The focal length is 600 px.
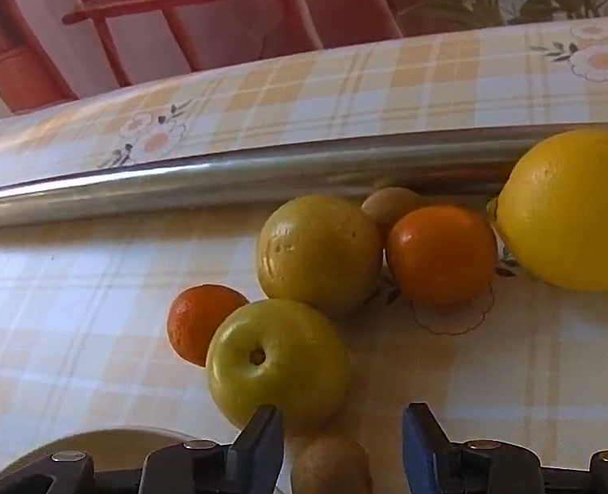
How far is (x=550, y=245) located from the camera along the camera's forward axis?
0.590 ft

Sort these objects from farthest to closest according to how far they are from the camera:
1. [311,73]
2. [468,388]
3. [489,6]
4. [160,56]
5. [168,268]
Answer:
[160,56] > [489,6] > [311,73] > [168,268] > [468,388]

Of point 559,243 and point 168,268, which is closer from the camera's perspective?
point 559,243

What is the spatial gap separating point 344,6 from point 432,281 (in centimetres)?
53.8

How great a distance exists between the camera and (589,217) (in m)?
0.169

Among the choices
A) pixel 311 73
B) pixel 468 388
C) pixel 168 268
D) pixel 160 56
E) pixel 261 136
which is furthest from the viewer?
pixel 160 56

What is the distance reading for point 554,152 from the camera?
17.8 cm

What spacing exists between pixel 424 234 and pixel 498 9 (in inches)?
19.90

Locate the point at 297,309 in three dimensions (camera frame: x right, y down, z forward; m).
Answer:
(-0.002, 0.020, 0.193)

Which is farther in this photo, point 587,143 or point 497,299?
point 497,299

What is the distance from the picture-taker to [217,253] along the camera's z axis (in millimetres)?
282

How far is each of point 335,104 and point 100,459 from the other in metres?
0.224

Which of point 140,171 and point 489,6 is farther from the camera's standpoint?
point 489,6

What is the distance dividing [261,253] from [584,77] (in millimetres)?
188

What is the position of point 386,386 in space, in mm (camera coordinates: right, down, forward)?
(29, 49, 206)

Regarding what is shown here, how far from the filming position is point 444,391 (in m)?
0.197

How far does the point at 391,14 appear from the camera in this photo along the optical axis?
0.652 meters

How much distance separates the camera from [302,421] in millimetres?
185

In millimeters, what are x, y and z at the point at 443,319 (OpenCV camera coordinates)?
(51, 26, 215)

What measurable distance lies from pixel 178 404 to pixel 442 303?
11.2 cm

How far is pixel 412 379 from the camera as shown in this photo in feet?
0.671

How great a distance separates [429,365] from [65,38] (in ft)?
2.641

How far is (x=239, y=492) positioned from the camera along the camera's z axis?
9.0 centimetres
